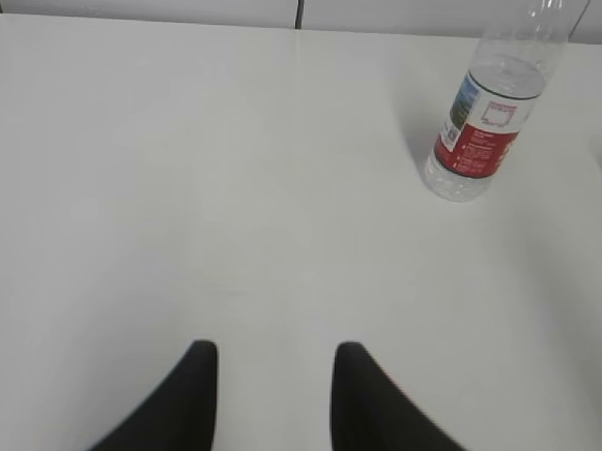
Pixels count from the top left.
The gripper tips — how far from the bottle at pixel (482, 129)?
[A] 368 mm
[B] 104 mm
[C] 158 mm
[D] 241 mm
A
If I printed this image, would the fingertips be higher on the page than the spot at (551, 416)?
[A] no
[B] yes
B
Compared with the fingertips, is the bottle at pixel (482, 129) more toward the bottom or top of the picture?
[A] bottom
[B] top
B
